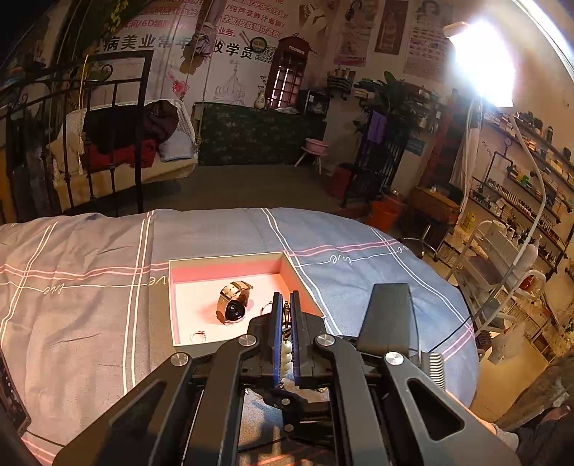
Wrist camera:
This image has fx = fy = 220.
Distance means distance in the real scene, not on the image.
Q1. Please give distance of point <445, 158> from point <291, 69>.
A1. about 7.9ft

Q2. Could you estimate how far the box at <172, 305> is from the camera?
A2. about 0.8ft

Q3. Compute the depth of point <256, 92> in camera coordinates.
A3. about 8.2ft

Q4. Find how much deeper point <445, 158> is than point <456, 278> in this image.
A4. about 2.5ft

